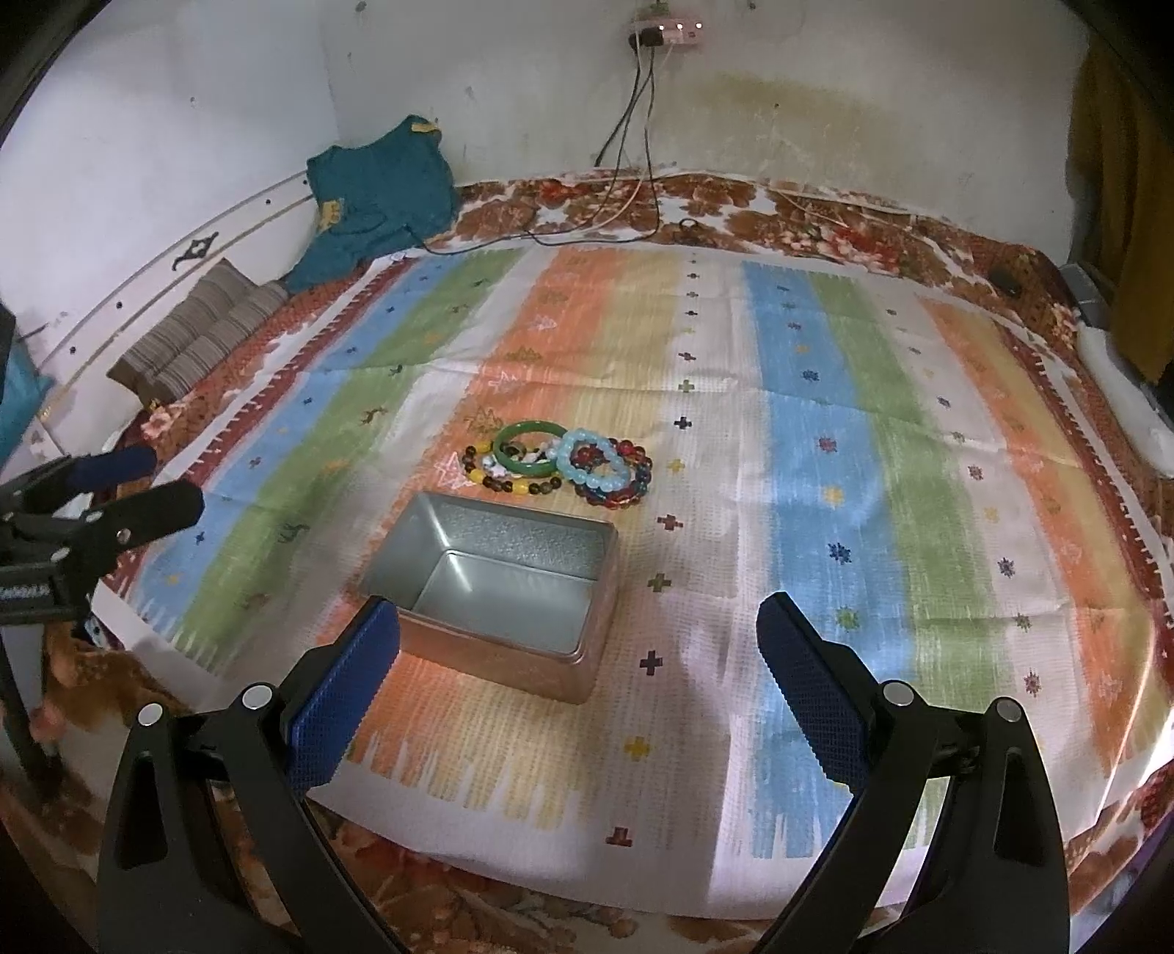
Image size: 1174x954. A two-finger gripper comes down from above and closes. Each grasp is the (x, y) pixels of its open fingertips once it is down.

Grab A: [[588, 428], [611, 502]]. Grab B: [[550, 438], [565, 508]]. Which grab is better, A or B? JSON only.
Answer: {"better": "A", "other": "slips"}

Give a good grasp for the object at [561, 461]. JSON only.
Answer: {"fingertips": [[543, 495], [606, 463]]}

